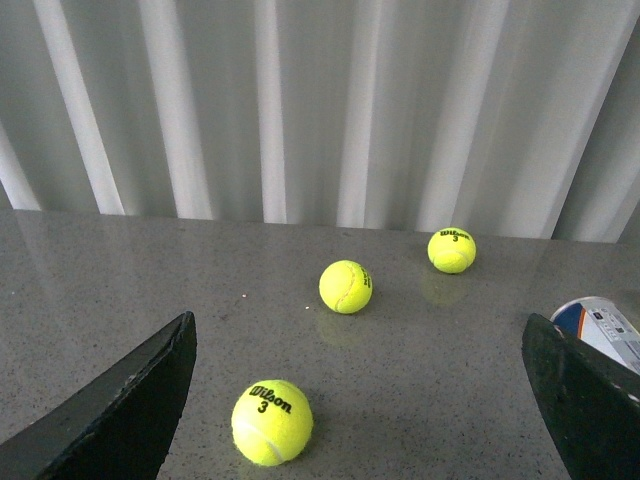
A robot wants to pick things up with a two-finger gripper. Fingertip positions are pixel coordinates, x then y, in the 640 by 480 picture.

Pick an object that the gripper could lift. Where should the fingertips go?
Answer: [[313, 284], [378, 294]]

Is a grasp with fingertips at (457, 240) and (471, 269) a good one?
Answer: Yes

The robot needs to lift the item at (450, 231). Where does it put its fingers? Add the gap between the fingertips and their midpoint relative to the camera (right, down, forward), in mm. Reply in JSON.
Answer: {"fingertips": [[424, 252], [478, 252]], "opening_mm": 86, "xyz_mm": [201, 9, 606]}

